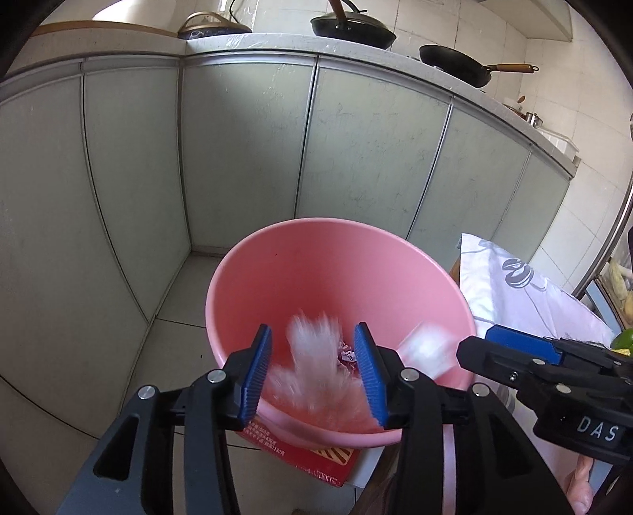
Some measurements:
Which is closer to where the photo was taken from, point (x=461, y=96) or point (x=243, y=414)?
Point (x=243, y=414).

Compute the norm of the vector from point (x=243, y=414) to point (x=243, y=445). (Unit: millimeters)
Around 545 mm.

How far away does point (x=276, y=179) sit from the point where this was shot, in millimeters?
Around 681 mm.

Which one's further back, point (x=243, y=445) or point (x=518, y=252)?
Point (x=518, y=252).

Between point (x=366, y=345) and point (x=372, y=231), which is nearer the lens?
Point (x=366, y=345).

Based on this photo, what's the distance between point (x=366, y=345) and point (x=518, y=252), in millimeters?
Around 1209 mm.

